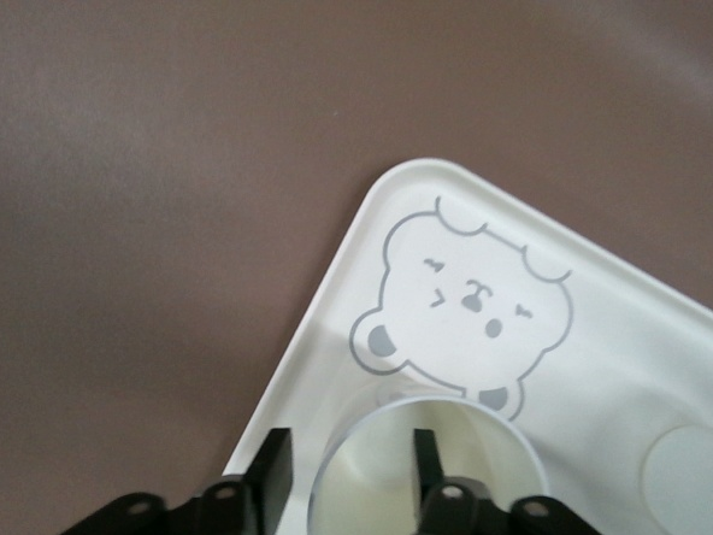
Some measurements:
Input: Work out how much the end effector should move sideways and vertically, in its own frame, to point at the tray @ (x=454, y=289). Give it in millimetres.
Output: Right: 47mm, up: 59mm
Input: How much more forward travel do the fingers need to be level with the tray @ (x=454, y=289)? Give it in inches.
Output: 2.7in
